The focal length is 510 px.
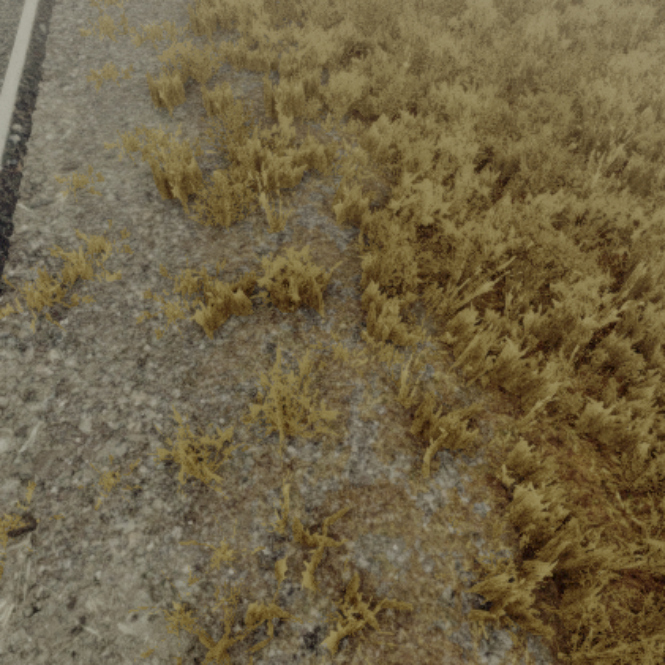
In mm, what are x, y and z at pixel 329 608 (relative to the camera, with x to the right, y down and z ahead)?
(-26, 1585, 2857)

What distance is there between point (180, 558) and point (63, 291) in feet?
8.14

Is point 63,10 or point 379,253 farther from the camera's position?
point 63,10

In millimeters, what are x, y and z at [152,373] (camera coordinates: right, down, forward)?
(-1367, 314, 3709)

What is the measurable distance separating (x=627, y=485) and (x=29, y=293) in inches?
182

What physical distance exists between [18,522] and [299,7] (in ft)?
22.9

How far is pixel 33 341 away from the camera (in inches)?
150

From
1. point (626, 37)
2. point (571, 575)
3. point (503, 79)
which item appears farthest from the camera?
point (626, 37)

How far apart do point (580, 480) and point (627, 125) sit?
159 inches

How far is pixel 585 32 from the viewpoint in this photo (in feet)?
22.7

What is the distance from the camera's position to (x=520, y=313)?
438 centimetres

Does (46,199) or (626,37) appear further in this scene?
(626,37)

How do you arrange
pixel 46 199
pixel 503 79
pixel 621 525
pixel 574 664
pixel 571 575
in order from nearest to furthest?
pixel 574 664, pixel 571 575, pixel 621 525, pixel 46 199, pixel 503 79

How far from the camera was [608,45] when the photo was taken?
6833 millimetres

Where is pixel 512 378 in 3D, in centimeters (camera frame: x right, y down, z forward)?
(134, 35, 392)

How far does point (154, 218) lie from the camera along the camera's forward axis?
4.70 m

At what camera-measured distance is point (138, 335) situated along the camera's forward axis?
12.8ft

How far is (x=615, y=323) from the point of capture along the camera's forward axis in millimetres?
4439

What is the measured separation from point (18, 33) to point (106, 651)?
742 centimetres

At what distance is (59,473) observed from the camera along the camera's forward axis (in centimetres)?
322

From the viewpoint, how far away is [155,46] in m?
6.58

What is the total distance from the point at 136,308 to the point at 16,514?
1742 mm

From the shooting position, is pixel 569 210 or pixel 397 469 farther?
pixel 569 210
